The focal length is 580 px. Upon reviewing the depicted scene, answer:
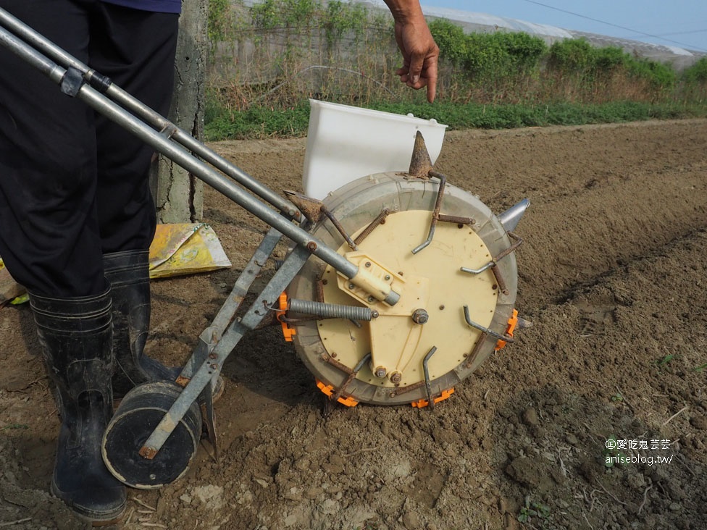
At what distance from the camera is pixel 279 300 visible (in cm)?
180

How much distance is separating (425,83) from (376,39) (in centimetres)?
1049

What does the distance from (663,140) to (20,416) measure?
10115 millimetres

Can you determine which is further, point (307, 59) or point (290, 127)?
point (307, 59)

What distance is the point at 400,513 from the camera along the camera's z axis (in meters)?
1.87

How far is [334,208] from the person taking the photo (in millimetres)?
1877

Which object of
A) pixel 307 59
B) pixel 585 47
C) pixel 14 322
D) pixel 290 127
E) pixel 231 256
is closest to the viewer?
pixel 14 322

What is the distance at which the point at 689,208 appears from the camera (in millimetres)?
5340

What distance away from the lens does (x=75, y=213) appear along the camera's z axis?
5.44 feet

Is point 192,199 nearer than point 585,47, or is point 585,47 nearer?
point 192,199

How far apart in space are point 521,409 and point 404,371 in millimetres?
609

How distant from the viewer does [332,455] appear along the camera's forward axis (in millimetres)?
2064

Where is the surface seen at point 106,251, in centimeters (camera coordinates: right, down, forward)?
(-90, -5, 209)

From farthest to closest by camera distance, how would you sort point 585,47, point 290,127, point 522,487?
point 585,47 > point 290,127 > point 522,487

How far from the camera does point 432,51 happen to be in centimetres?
210

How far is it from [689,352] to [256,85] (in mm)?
8780

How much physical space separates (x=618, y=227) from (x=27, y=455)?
4311 mm

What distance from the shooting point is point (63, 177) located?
61.9 inches

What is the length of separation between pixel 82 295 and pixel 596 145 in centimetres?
840

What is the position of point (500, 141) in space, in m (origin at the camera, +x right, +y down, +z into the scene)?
(2.14, -1.81, 8.47)

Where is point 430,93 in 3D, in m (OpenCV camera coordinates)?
(0.30, -0.66, 2.24)

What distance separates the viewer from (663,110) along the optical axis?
15.0 metres
